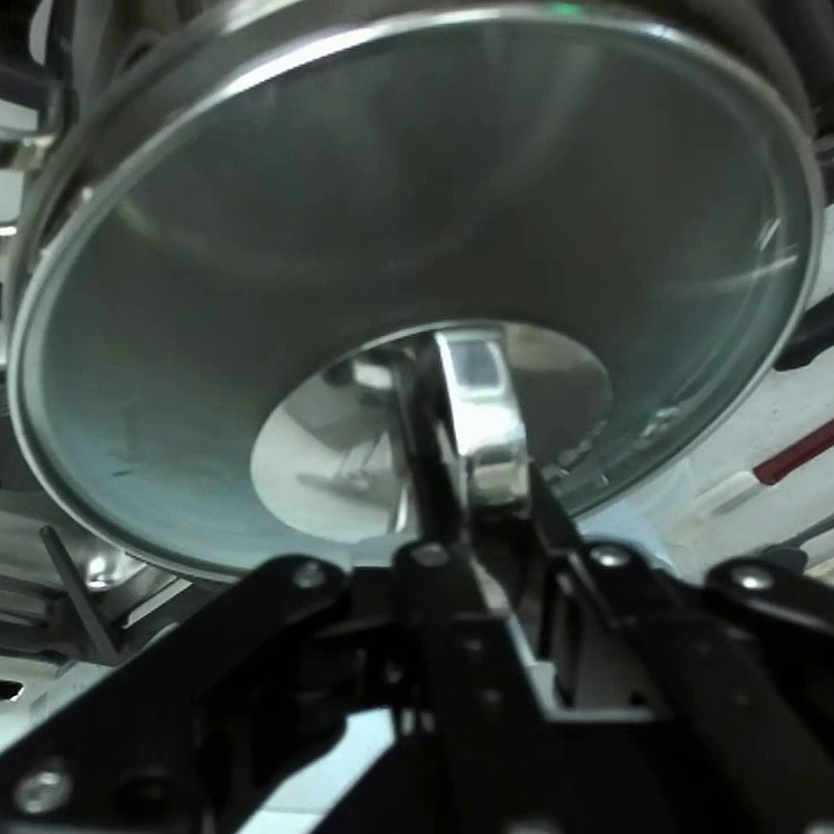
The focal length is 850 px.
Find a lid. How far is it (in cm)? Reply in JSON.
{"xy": [476, 163], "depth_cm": 14.7}
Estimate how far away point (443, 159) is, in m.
0.14
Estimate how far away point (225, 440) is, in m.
0.19
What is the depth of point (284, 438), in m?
0.19
